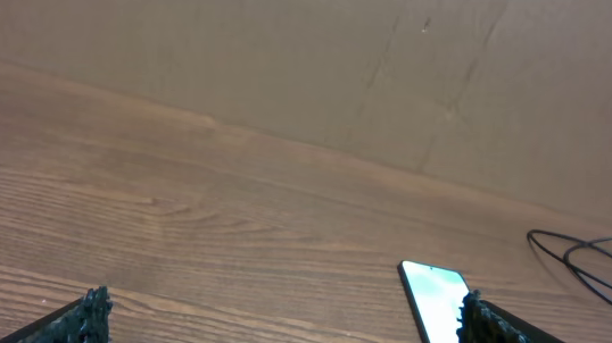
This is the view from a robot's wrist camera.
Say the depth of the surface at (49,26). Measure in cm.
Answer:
Approximately 53.3 cm.
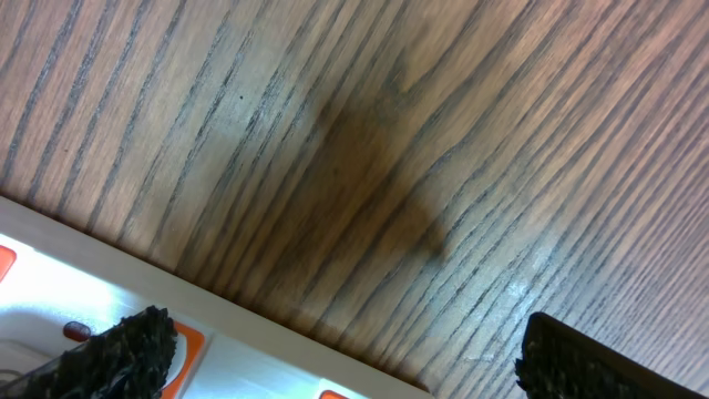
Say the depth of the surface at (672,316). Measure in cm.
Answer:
Approximately 13.4 cm.
